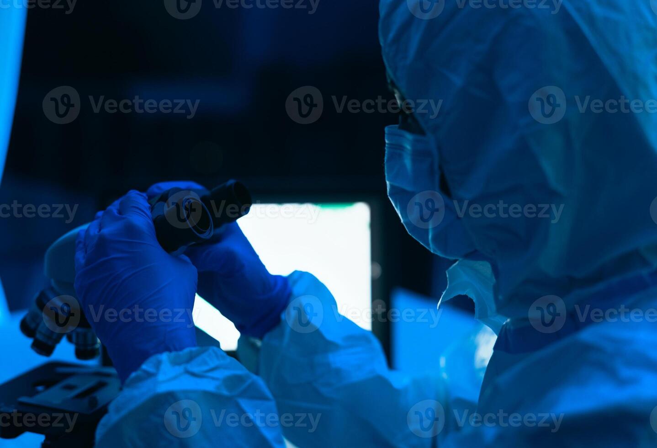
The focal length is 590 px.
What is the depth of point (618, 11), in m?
0.45
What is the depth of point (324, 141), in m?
0.95
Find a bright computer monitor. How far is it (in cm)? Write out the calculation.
Location: (309, 252)
Opposite edges: (195, 303), (370, 231)
Apparent size = √((370 − 195)² + (303 − 231)²) = 189 px
Real size ≈ 30.5 cm
Distance from the camera = focal length × real size / apparent size = 590 × 30.5 / 189 = 95.2 cm
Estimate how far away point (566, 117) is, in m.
0.45
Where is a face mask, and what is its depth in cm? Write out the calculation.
Location: (437, 219)
Opposite edges: (388, 128), (496, 333)
Apparent size = √((496 − 388)² + (333 − 128)²) = 232 px
Real size ≈ 20.7 cm
Distance from the camera = focal length × real size / apparent size = 590 × 20.7 / 232 = 52.6 cm
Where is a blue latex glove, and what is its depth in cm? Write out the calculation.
Location: (134, 285)
Opposite edges: (112, 204), (152, 354)
Apparent size = √((152 − 112)² + (354 − 204)²) = 155 px
Real size ≈ 14.5 cm
Distance from the camera = focal length × real size / apparent size = 590 × 14.5 / 155 = 55.2 cm
